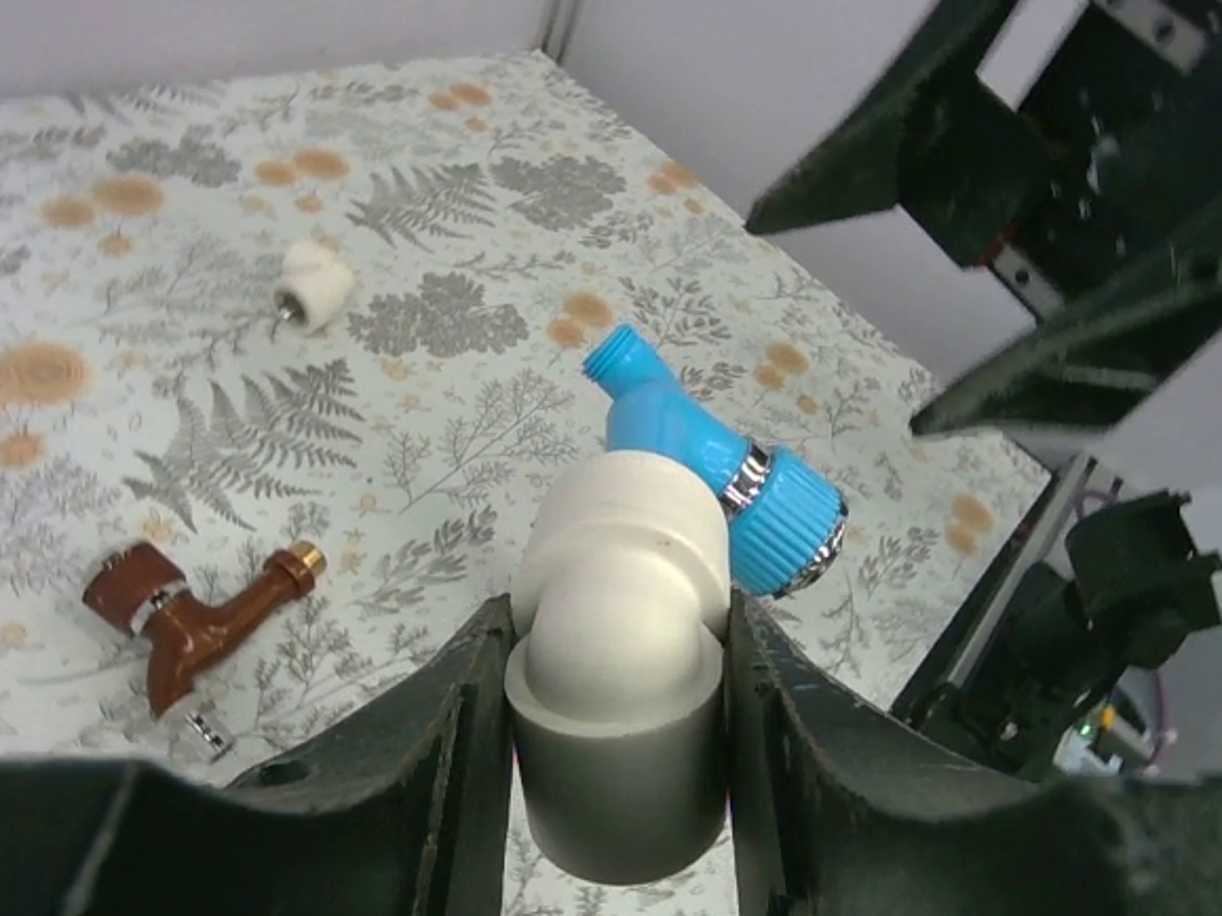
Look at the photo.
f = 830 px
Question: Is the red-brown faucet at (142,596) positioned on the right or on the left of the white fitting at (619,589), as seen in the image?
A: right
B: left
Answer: B: left

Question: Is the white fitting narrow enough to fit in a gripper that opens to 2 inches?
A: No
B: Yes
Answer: B: Yes

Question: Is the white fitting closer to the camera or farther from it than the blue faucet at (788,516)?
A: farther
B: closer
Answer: B: closer

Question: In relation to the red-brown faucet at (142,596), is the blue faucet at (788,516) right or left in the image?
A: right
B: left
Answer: A: right

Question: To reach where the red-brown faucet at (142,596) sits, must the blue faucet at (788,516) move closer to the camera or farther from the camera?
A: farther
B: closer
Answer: A: farther

